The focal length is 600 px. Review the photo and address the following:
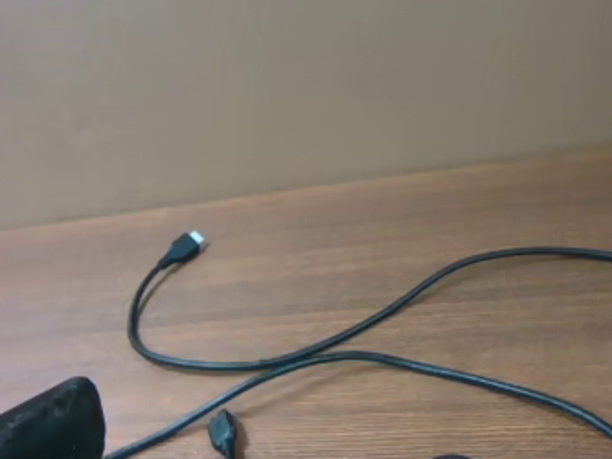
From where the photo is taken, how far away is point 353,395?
0.370 metres

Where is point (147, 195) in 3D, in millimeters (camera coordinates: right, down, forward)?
(-183, -42, 738)

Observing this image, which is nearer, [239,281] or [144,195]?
[239,281]

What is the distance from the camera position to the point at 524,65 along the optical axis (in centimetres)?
54.8

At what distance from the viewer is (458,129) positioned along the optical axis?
0.598 metres

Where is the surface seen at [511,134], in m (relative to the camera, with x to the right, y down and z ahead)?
(0.212, -0.097, 0.587)

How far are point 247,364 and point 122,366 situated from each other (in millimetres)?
107

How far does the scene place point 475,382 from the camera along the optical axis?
34.5 cm

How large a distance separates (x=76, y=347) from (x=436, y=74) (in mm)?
402

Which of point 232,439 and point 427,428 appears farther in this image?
point 232,439

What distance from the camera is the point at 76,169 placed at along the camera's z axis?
74.4 cm

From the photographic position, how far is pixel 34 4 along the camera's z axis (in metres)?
0.649

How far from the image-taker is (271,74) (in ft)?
2.037

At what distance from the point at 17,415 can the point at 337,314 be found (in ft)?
1.219

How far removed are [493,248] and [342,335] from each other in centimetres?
14.3

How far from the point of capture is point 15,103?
71.8 centimetres

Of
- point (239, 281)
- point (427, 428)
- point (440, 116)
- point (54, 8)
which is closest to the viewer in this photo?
point (427, 428)

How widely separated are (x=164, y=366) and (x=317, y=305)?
0.383 feet

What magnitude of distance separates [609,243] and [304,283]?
0.243 m

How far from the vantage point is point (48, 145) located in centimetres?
73.7

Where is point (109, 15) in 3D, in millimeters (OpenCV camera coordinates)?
(-199, -221, 634)

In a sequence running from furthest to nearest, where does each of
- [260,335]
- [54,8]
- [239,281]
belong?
[54,8]
[239,281]
[260,335]

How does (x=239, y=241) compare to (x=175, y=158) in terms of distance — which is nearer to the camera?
(x=239, y=241)
